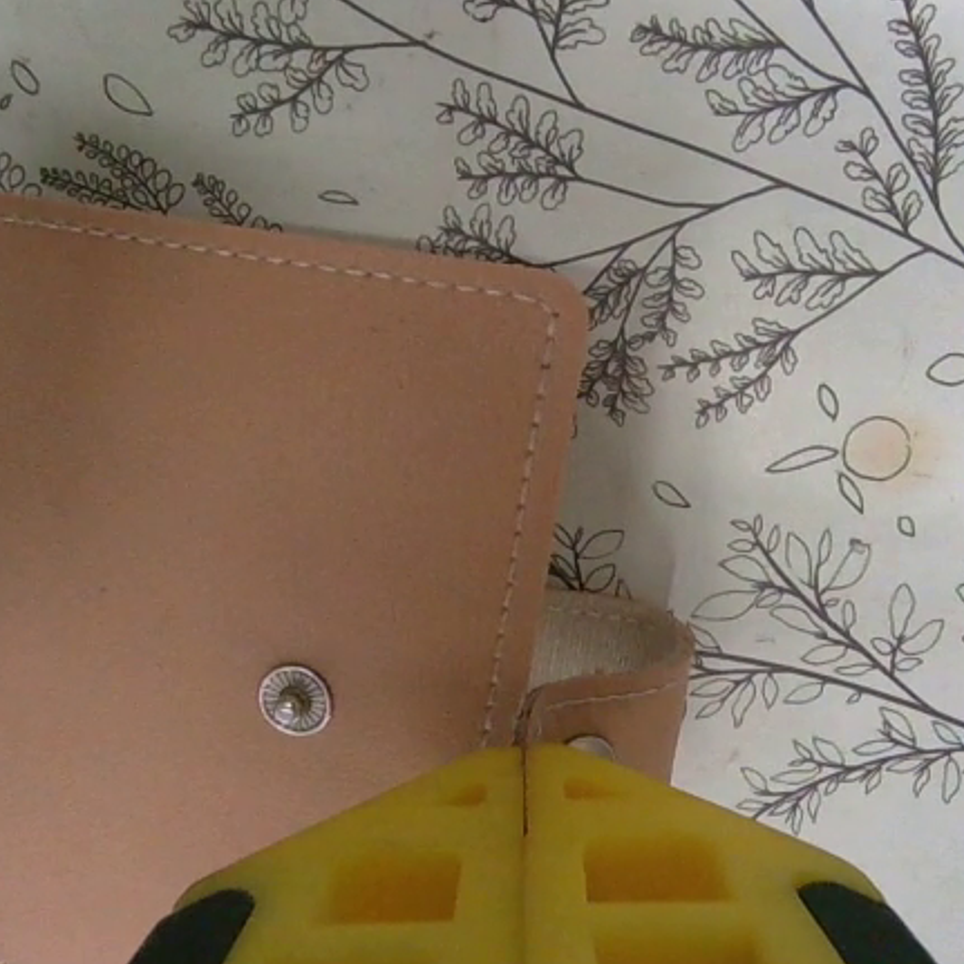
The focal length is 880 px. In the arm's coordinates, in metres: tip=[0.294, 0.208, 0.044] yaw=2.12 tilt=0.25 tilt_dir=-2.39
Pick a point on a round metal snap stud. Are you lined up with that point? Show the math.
Round metal snap stud: pixel (296, 703)
Going straight down, the gripper lands at: (529, 701)
Offset right in the picture ~ -0.027 m
Offset up in the picture ~ 0.006 m
Picture right, in the arm's axes = (cos(yaw), sin(yaw)) = (cos(2.12), sin(2.12)) = (-0.522, 0.853)
Picture up, in the arm's axes = (-sin(yaw), cos(yaw)) = (-0.853, -0.522)
Move = offset right * picture right + offset up * picture up = -0.027 * (-0.522, 0.853) + 0.006 * (-0.853, -0.522) = (0.009, -0.026) m
Goal = tip + move = (0.294, 0.208) + (0.009, -0.026) = (0.303, 0.182) m
Distance to move = sqrt(0.009**2 + (-0.026)**2) = 0.028 m
Lined up (within 0.02 m)? 0.028 >= 0.02, so no
